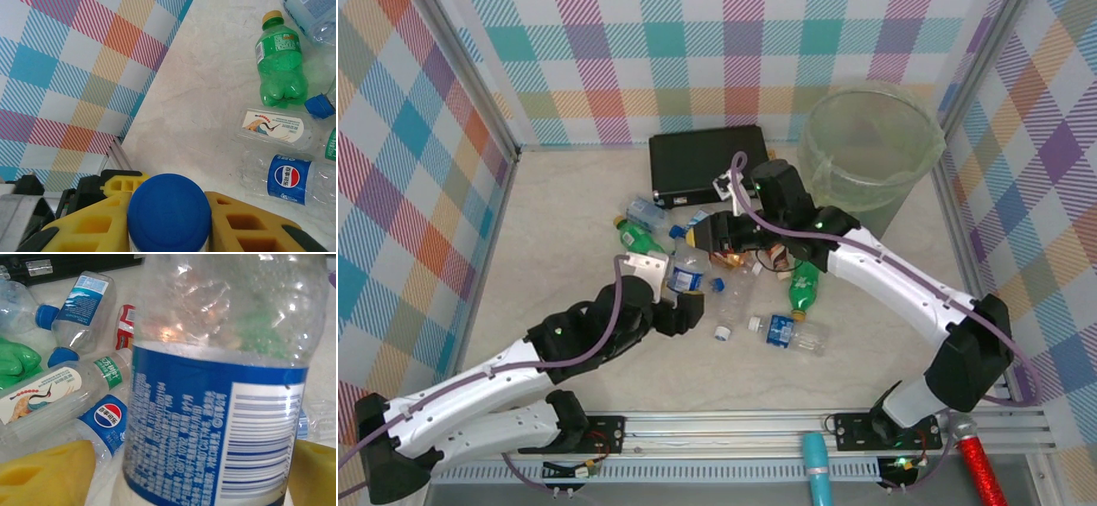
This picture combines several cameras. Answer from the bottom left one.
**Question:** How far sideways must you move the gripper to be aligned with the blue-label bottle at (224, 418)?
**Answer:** Right by 0.010 m.

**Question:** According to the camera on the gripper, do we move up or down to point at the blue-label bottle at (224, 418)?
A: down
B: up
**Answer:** B

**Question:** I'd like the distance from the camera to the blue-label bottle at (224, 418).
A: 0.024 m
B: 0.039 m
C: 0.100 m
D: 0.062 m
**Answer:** D

